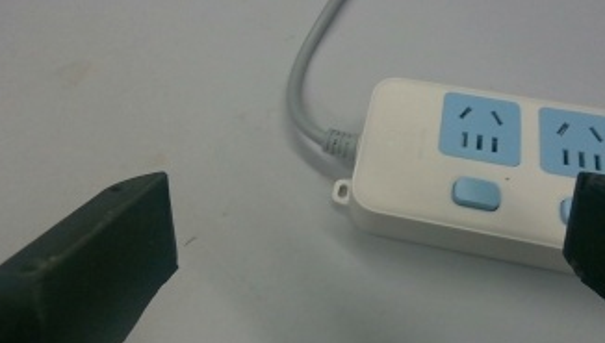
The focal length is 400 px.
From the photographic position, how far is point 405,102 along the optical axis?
0.596ft

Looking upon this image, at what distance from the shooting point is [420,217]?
0.156 m

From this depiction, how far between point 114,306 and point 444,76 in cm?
20.3

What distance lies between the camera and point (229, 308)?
17.6 cm

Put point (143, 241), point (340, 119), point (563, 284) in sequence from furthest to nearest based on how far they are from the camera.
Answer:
point (340, 119) > point (563, 284) > point (143, 241)

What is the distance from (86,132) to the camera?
0.228 meters

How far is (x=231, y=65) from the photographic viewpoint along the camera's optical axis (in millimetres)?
241

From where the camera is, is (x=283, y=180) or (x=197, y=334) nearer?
(x=197, y=334)

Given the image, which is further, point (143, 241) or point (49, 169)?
point (49, 169)

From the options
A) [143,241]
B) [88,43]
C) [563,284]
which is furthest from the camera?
[88,43]

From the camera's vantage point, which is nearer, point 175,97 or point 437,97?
point 437,97

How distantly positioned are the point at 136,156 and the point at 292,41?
11.2 centimetres

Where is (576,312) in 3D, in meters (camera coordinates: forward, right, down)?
(0.160, 0.114, 0.059)

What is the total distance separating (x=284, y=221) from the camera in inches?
7.56

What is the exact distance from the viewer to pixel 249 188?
202 mm

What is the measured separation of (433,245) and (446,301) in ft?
0.077

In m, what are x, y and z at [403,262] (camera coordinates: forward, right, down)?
(0.177, 0.045, 0.040)

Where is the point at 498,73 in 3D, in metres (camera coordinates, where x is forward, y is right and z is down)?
(0.221, 0.112, -0.056)

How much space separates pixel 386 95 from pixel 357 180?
0.153 ft

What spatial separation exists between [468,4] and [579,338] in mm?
198

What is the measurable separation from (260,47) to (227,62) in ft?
0.073

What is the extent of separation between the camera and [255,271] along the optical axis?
182 mm

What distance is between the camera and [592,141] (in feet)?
0.533
